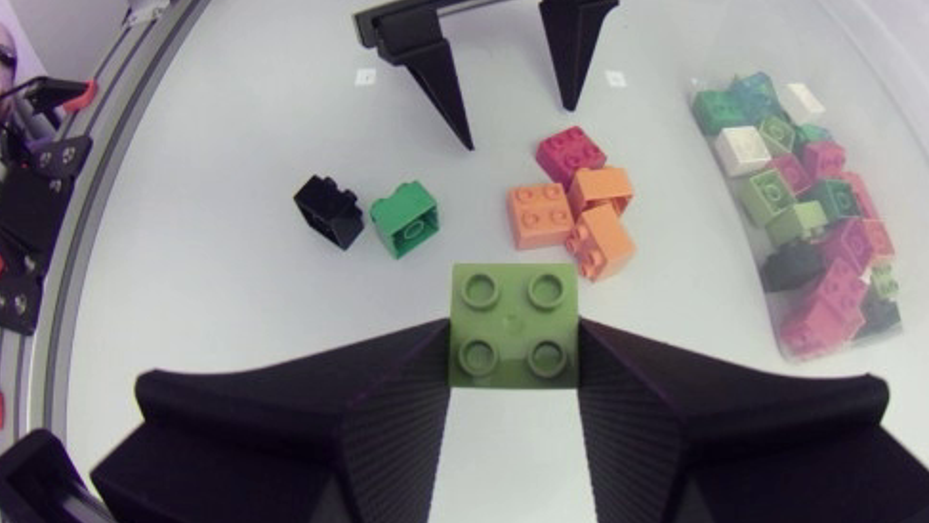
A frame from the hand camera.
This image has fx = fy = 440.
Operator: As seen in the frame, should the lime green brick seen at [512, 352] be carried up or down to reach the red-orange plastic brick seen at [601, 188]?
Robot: up
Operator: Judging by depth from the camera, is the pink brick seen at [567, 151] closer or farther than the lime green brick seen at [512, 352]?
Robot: farther
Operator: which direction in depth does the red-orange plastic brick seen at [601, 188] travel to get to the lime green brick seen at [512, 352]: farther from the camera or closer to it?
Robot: closer
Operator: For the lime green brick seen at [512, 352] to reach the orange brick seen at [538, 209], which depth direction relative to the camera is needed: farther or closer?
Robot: farther
